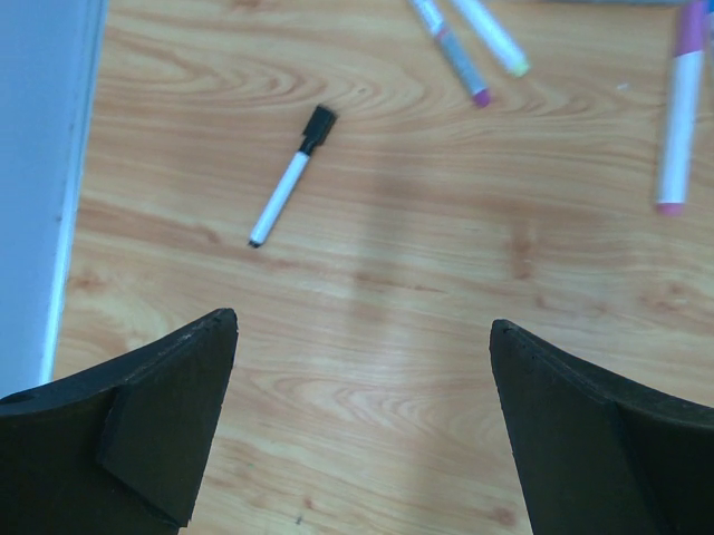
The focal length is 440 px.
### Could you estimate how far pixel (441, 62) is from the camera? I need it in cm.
27.8 centimeters, roughly.

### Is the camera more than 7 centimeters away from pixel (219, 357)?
yes

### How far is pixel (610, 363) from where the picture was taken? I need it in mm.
Approximately 267 millimeters.

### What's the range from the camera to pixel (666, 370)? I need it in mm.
It's about 261 millimeters away.

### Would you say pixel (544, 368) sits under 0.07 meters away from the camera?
no

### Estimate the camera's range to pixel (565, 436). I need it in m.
Around 0.093 meters.

